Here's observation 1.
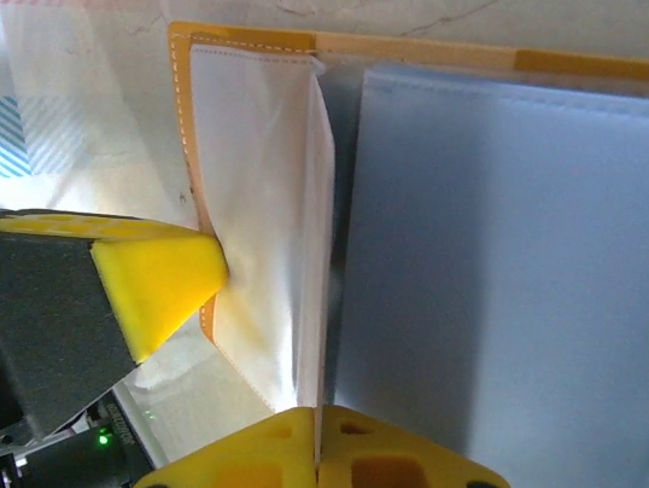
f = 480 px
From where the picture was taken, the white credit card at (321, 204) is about 9.7cm away.
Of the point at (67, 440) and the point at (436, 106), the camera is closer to the point at (436, 106).
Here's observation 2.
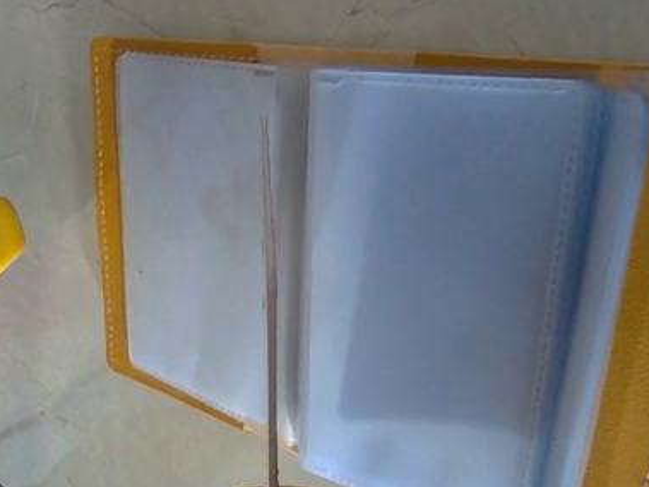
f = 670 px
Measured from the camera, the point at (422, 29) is 13.6cm away.
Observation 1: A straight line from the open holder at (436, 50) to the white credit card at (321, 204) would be 3.6cm long.
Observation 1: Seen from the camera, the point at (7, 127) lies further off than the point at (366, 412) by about 39.4cm.
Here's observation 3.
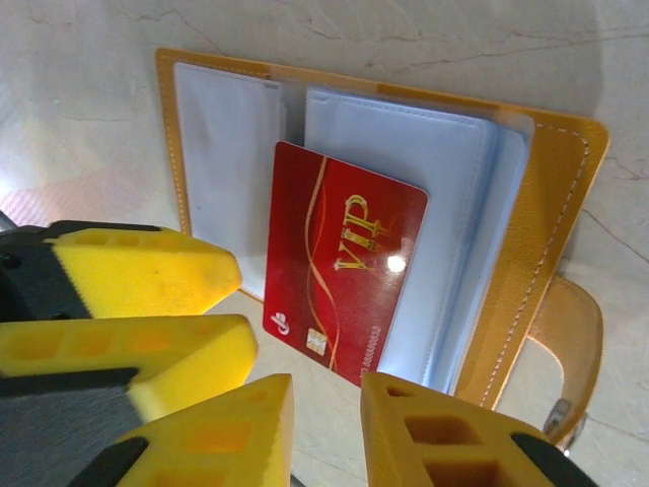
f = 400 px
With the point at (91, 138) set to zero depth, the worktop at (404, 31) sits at -13.2cm.
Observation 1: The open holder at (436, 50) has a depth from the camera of 7.6cm.
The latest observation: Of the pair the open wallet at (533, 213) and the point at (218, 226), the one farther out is the point at (218, 226).
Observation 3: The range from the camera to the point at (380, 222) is 12.1cm.
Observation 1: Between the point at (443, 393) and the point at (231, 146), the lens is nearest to the point at (443, 393).
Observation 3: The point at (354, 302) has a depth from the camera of 13.9cm.
